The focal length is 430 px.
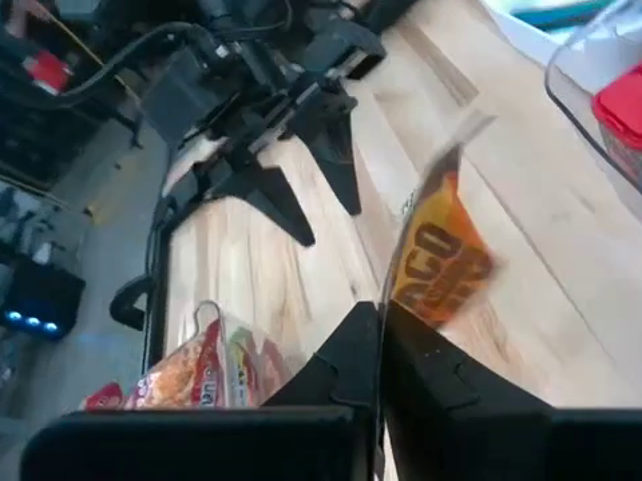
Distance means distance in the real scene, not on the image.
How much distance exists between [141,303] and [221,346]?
39.2 centimetres

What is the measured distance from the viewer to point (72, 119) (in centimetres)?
502.6

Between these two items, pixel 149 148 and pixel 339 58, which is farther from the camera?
pixel 149 148

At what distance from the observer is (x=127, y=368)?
255.1 cm

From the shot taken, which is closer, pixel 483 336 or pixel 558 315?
pixel 558 315

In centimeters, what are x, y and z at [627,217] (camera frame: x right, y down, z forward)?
(19.4, -1.5, 26.2)

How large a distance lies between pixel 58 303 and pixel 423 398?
3.964m

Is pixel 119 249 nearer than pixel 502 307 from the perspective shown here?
No

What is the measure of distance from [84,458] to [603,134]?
0.852 feet

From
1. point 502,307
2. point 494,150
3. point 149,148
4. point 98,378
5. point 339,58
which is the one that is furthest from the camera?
point 149,148

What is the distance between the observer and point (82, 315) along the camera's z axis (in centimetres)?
340.3

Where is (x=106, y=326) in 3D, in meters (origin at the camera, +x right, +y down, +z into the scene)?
(-1.461, 0.589, 3.006)

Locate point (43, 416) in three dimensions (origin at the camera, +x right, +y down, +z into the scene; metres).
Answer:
(-1.929, 1.225, 3.067)

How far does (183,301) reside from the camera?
0.606 metres

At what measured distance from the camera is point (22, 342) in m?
3.681

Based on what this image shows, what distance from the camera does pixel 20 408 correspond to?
3.419 metres

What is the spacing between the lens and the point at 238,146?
12.10 inches

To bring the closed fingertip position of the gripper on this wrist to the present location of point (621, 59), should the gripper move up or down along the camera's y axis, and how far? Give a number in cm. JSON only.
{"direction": "up", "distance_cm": 11.7}

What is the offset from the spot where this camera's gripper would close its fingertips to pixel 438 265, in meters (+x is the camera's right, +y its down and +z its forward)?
(0.020, -0.013, 0.020)

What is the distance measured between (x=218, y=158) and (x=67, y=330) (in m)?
3.742

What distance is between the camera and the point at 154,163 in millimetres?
3821

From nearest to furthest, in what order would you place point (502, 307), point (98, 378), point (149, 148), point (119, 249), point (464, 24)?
1. point (502, 307)
2. point (464, 24)
3. point (98, 378)
4. point (119, 249)
5. point (149, 148)

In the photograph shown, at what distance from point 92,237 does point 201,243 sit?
155.46 inches

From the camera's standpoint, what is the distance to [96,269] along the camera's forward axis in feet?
12.006

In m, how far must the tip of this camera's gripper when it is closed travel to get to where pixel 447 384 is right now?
0.045

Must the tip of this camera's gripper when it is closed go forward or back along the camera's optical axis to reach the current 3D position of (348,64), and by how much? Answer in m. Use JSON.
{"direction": "forward", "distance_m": 0.156}

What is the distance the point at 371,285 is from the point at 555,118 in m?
0.202
